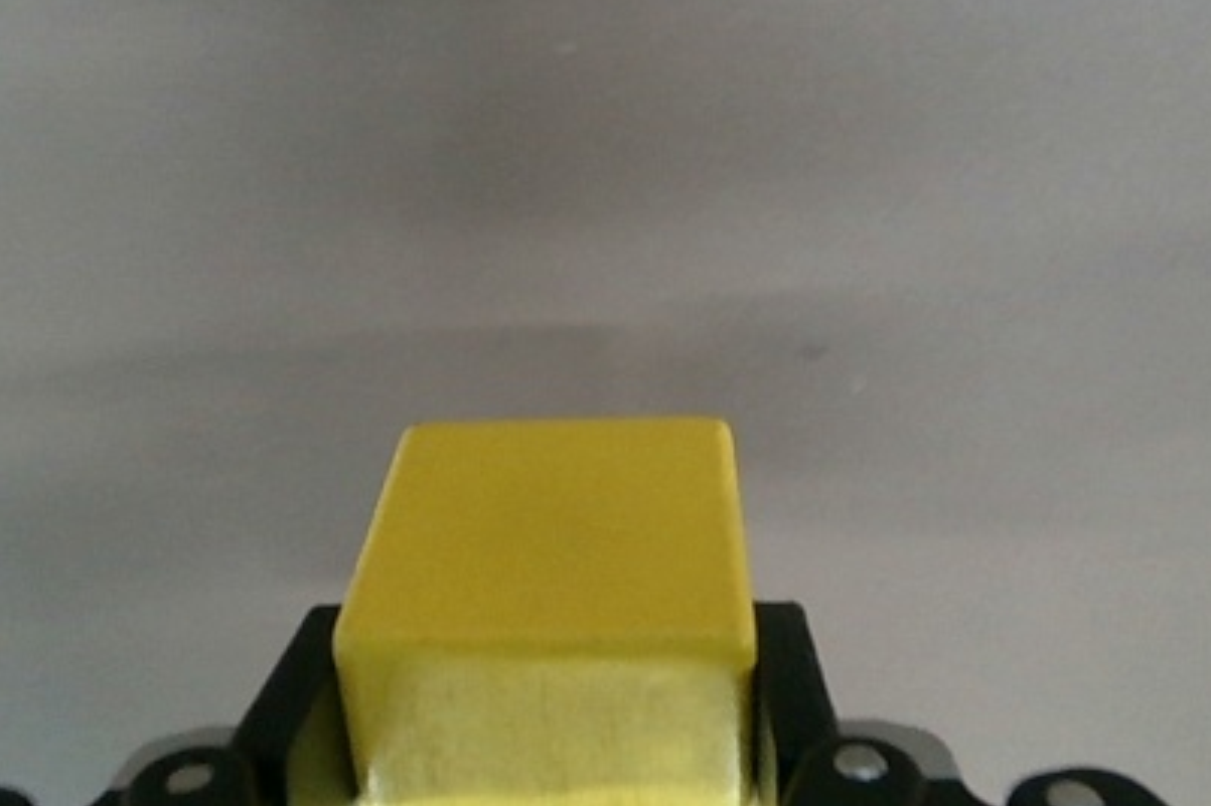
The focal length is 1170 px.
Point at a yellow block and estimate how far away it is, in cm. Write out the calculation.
Position in the image: (548, 608)
Edges: (340, 679), (750, 673)
Size in the image = sqrt((750 - 340)**2 + (679 - 673)**2) = 410 px
Physical size ~ 4.7 cm
Depth = focal length * physical size / size in the image = 1170 * 4.7 / 410 = 13.4 cm
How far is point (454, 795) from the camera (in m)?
0.136
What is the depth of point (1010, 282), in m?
0.215
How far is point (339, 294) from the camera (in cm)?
22.1
